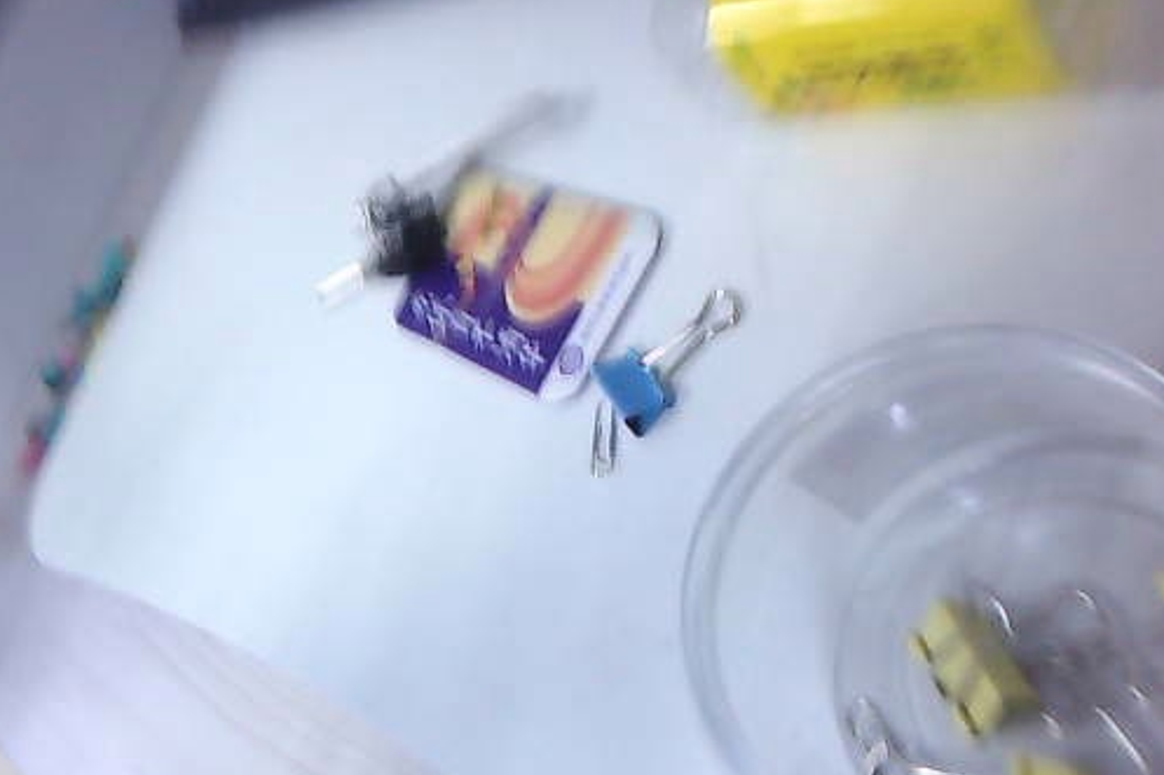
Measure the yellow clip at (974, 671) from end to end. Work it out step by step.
Real span ≈ 2.9 cm
Edge pixels: (933, 606), (1006, 720)
Span in the image = √((1006 - 933)² + (720 - 606)²) = 135 px
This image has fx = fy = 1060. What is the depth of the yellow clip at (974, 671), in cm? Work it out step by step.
Distance = focal length × real span / span in the image = 1060 × 2.9 / 135 = 22.8 cm
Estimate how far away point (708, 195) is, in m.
0.340
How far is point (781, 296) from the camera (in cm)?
30.7
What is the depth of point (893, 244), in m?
0.288
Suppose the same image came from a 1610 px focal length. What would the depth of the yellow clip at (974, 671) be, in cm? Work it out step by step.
Distance = focal length × real span / span in the image = 1610 × 2.9 / 135 = 34.6 cm
